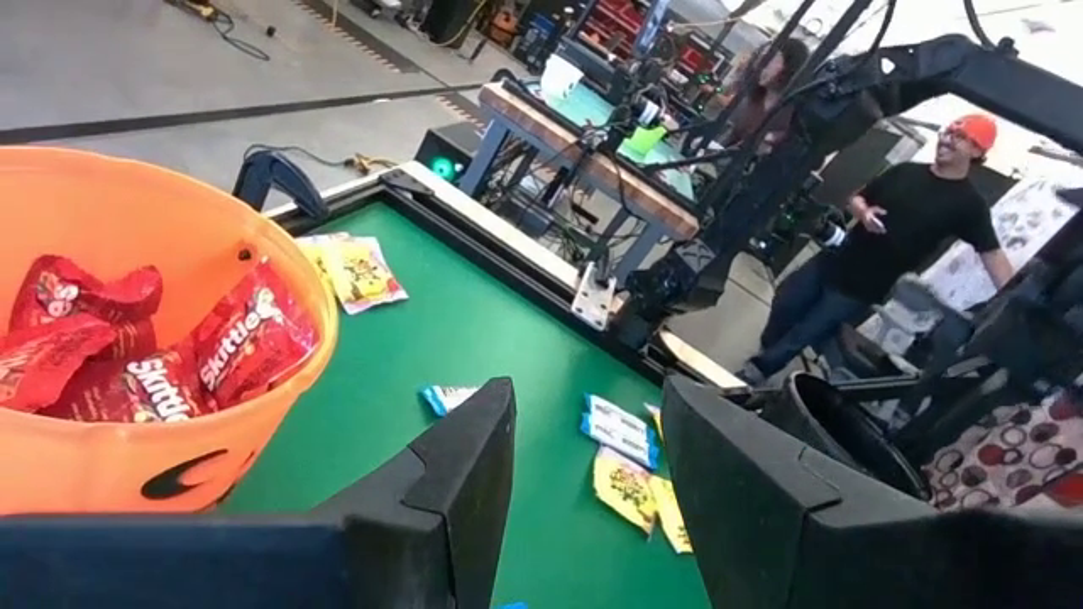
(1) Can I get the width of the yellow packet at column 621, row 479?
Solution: 68 millimetres
